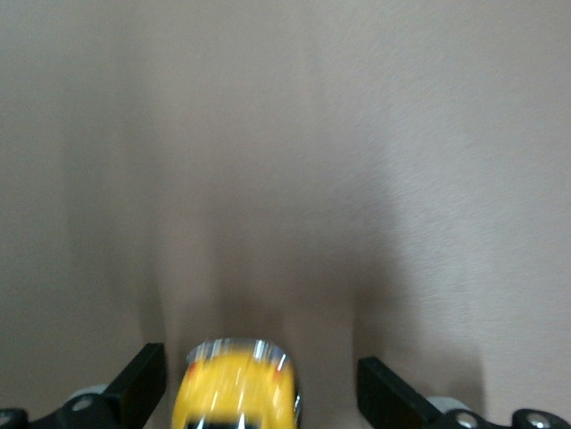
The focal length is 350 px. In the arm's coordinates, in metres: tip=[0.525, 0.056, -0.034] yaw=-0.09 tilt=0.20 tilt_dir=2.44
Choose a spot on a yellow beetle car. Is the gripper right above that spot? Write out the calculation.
Yellow beetle car: pixel (238, 382)
Spot straight below the gripper: (266, 349)
Gap right in the picture: about 0.002 m
Gap up in the picture: about 0.006 m, after correcting for the viewing angle (in raw pixels, the point is below the landing spot)
Picture right, in the arm's axes = (cos(yaw), sin(yaw)) = (cos(-0.09), sin(-0.09)) = (0.996, -0.090)
Picture up, in the arm's axes = (-sin(yaw), cos(yaw)) = (0.090, 0.996)
Move = gap right * picture right + gap up * picture up = 0.002 * (0.996, -0.090) + 0.006 * (0.090, 0.996) = (0.003, 0.006) m
Target = tip + move = (0.525, 0.056) + (0.003, 0.006) = (0.528, 0.062) m
Length of the move = sqrt(0.003^2 + 0.006^2) = 0.007 m
Lined up (within 0.02 m)? 0.007 < 0.02, so yes
